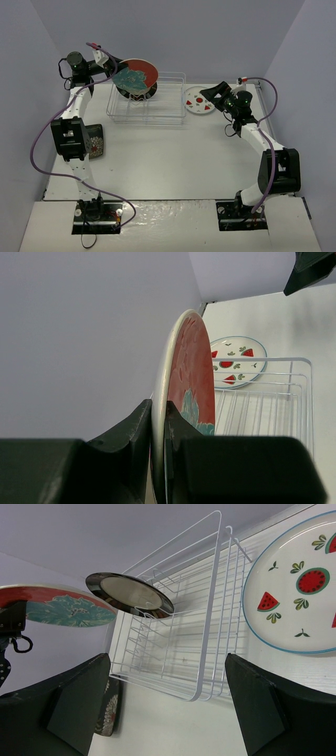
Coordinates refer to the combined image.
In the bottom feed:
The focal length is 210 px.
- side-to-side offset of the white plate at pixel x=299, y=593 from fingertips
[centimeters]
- Right 19.6 cm.
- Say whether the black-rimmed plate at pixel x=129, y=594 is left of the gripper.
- Yes.
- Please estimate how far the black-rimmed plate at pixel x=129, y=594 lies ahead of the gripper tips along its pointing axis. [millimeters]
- Approx. 323 mm.
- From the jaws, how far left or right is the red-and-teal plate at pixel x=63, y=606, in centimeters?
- Left 19.9 cm.
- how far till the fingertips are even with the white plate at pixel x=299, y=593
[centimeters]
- Approx. 15.7 cm.
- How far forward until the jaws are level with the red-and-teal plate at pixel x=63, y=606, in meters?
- Approx. 0.208 m.
